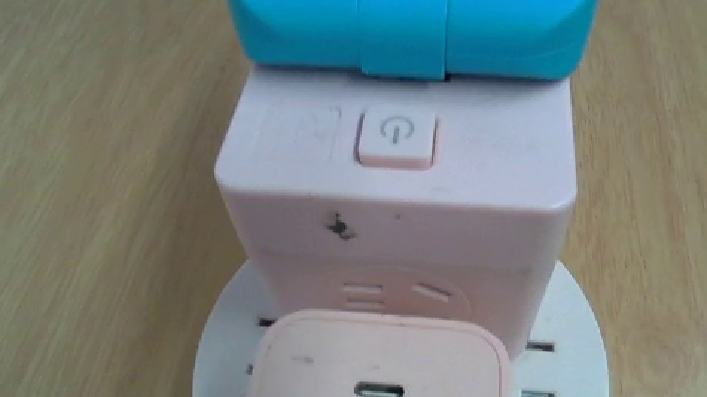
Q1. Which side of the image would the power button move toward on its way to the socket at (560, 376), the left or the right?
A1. right

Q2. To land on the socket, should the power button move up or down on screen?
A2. down

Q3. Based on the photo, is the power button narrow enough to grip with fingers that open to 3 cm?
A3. yes

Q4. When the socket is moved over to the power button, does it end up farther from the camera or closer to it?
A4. closer

